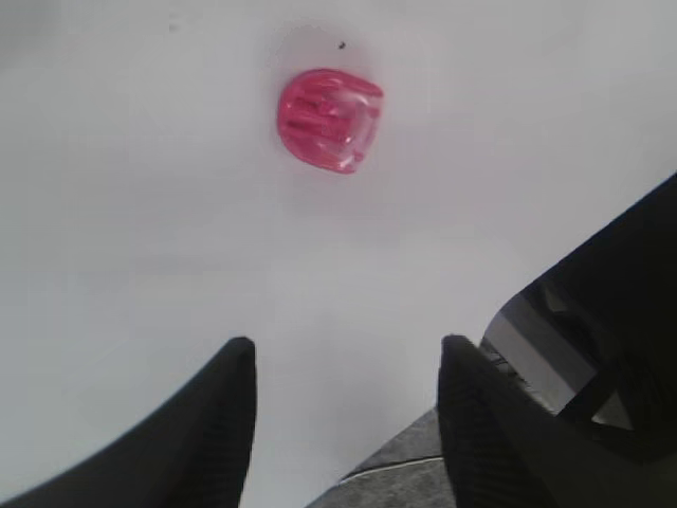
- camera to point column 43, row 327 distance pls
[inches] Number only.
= 9.8
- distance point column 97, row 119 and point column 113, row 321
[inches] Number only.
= 3.8
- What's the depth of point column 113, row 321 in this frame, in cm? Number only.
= 25.0
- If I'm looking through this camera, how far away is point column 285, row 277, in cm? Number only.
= 24.6
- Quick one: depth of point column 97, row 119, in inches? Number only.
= 8.3
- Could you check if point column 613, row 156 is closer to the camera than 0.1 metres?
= Nope
